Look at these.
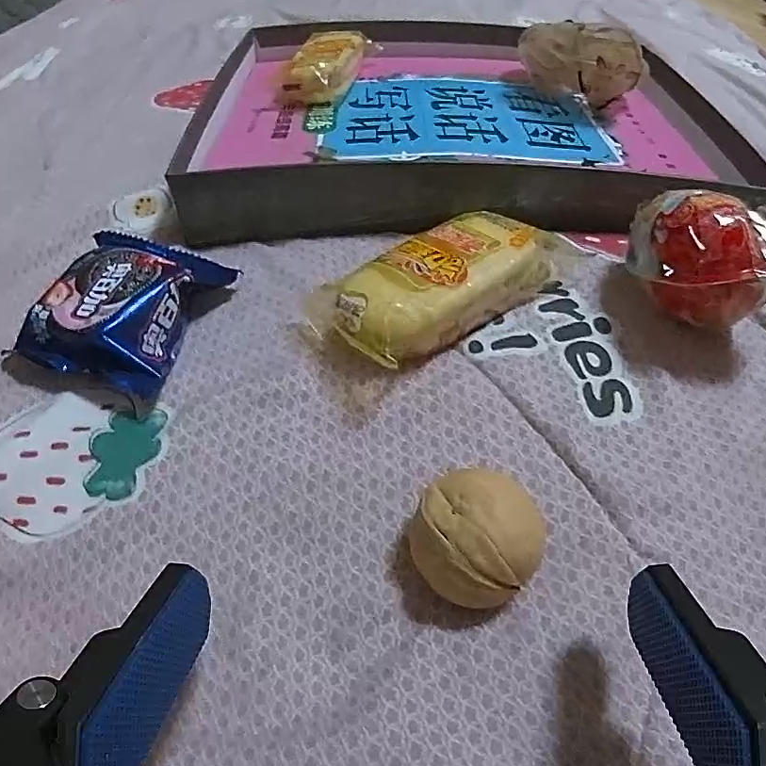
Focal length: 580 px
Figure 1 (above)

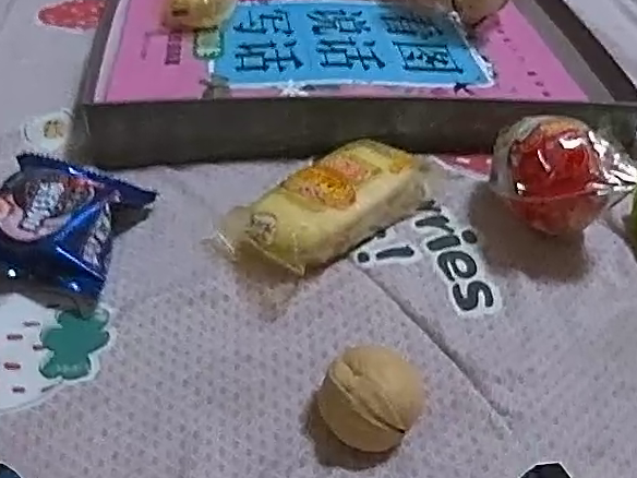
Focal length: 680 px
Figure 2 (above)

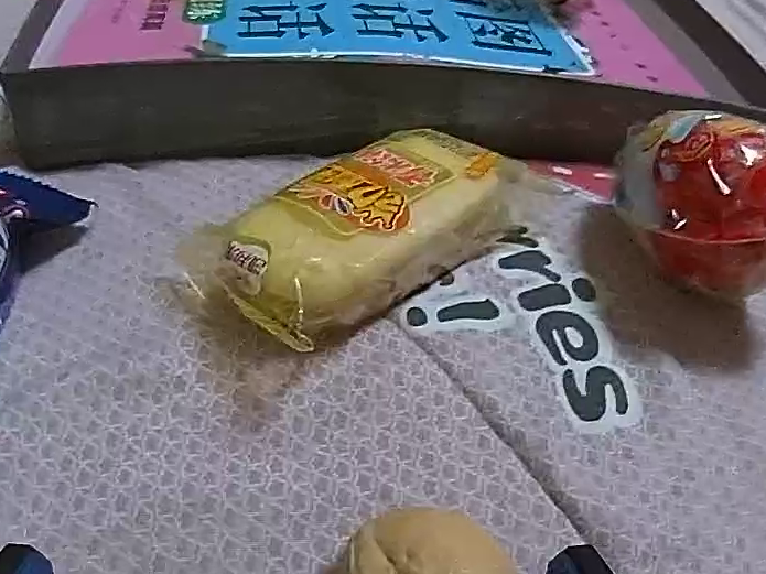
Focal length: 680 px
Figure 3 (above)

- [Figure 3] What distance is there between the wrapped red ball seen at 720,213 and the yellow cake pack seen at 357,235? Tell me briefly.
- About 4in, straight-line.
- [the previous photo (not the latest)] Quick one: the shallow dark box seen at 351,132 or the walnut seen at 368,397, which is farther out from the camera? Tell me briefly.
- Farther: the shallow dark box
